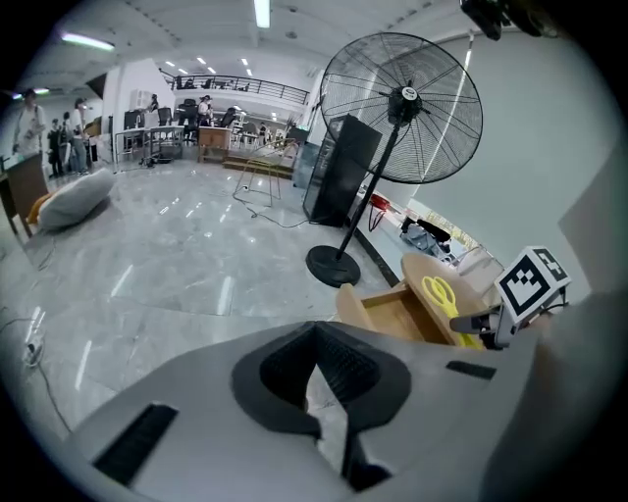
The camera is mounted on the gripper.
Guess how far the spot at pixel (224, 187) is from the lens. Roughly is fine. Say it as you would aloud.
one hundred sixty-six centimetres
Looking from the camera, how much further away is the spot at pixel (313, 147) than the spot at pixel (380, 263)? Roughly is fine. Say it as you would aloud.
eighty-five centimetres
What's the depth of the spot at pixel (340, 263) in this frame? Roughly is fine. Say it as you would aloud.
one hundred four centimetres
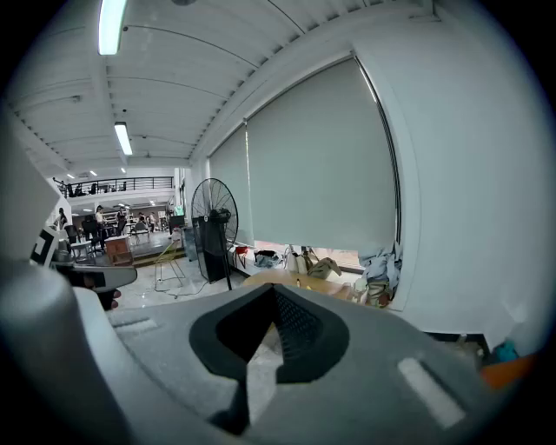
Guess how far the spot at pixel (291, 187) is from the lens. Roughly is fine. Say it as you would aloud.
one hundred forty-four centimetres
Looking from the camera, how much further away is the spot at pixel (155, 217) than the spot at pixel (337, 308)? Roughly is fine. Say it as you would aloud.
four hundred fourteen centimetres
What's the depth of the spot at pixel (281, 278) in this frame? Roughly is fine. Say it as you would aloud.
one hundred eleven centimetres
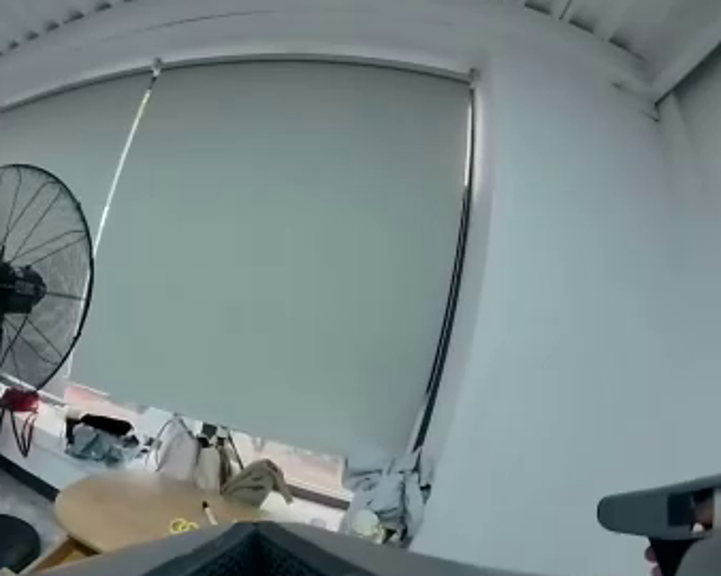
Guess how far the spot at pixel (201, 410) is from the lens. Roughly is fine. Say it as you would aloud.
one hundred twenty-two centimetres
Looking from the camera, how much further away is the spot at pixel (532, 246) than the spot at pixel (62, 225)? Roughly is fine. Say it as you would aloud.
fifty centimetres
What's the depth of the spot at pixel (101, 338) in this frame? Roughly is fine. Say it as you would aloud.
one hundred twenty-two centimetres
